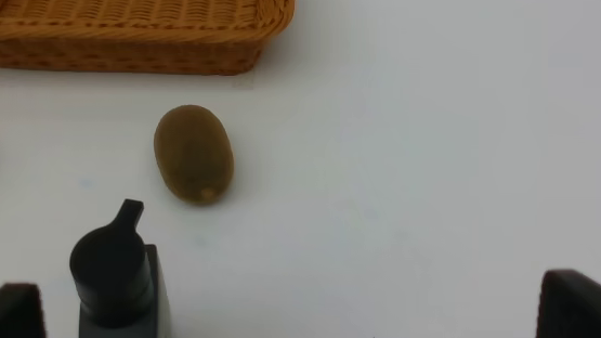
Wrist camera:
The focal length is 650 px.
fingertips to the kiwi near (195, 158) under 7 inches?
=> no
